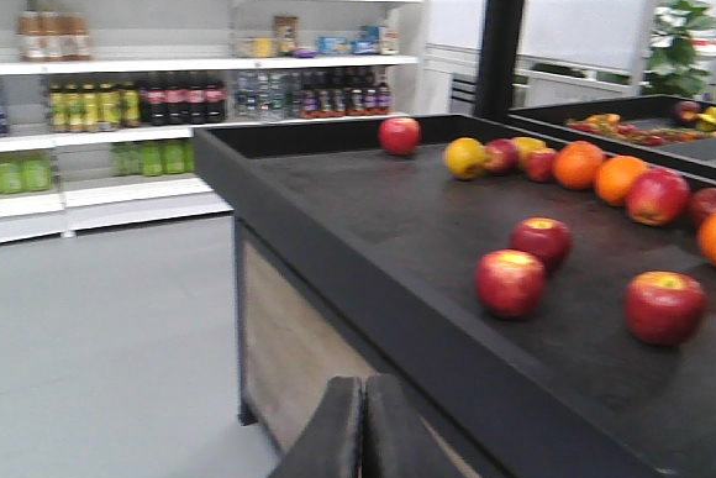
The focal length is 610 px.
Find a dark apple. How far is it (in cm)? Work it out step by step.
Position in the image: (666, 300)
Endpoints: (665, 271), (665, 345)
Size in the image = 345 − 271 = 74 px
Physical size ≈ 8.1 cm
Depth = focal length × physical size / size in the image = 610 × 8.1 / 74 = 66.8 cm
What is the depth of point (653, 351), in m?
0.665
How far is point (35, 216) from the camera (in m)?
2.711
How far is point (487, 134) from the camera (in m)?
1.542
